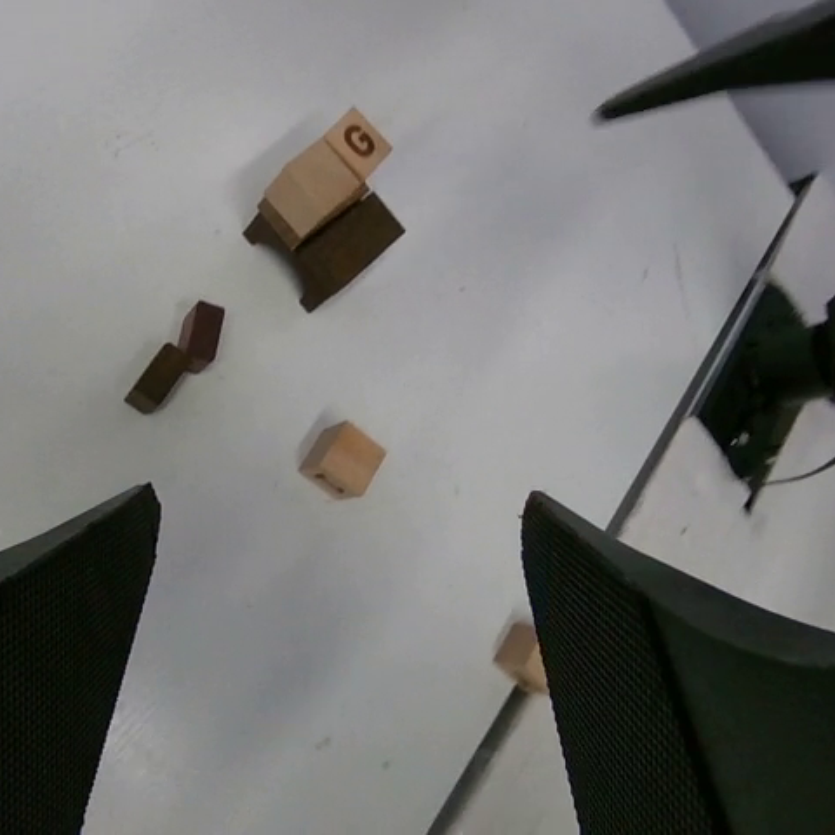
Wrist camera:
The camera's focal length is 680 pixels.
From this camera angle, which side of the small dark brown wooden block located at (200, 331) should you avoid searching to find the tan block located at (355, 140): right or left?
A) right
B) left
B
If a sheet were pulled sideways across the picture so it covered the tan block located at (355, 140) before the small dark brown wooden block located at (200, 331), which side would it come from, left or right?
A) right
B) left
A
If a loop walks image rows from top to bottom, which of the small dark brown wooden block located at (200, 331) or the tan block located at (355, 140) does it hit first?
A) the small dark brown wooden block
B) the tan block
B
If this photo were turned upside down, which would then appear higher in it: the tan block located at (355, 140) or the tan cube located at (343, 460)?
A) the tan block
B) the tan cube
B
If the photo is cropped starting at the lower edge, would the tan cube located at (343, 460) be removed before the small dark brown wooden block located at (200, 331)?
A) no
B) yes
B
